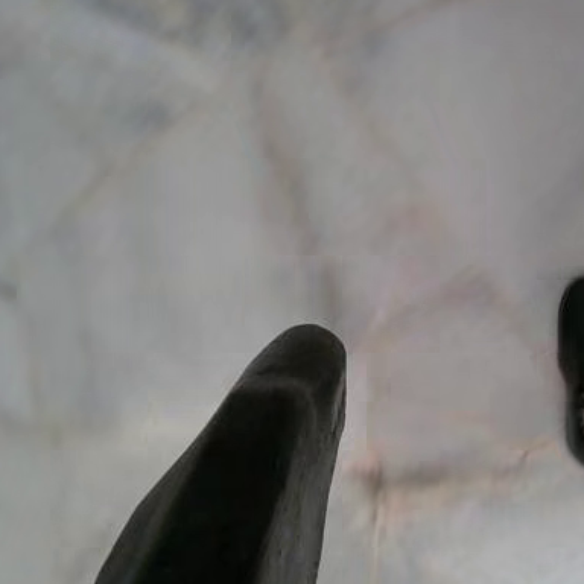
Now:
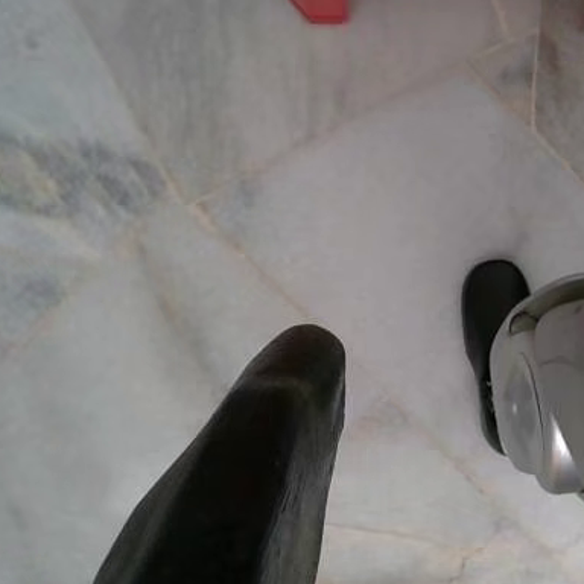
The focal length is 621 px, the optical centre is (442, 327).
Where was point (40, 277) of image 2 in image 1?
[153, 101]
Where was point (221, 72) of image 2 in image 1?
out of view
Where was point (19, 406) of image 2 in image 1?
[109, 229]
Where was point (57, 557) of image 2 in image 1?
[119, 387]
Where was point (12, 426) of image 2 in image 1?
[99, 248]
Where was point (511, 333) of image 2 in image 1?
moved
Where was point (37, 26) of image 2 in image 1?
out of view
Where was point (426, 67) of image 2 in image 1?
out of view
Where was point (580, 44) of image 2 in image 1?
out of view
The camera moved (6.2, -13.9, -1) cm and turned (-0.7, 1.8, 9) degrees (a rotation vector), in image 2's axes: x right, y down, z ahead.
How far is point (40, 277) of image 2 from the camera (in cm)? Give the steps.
Same point in image 1: (153, 101)
Lens distortion: small
Without the rotation = (153, 101) rotated by (0.7, -1.8, -9) degrees = (94, 139)
Shift in y = 139 - 277 = -138 px
Pixels from centre = 139 - 327 = -188 px
Depth = (focal length * move down - pixels from centre * move ahead) / shift = (621 * (-13.9) - (-188) * (-1)) / (-138) = (-8631.9 - 188) / (-138) = -8819.9 / (-138) = 63.9 cm
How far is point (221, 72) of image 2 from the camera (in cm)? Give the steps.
Same point in image 1: out of view, so can't triangulate
Estimated depth ~ 60.3 cm
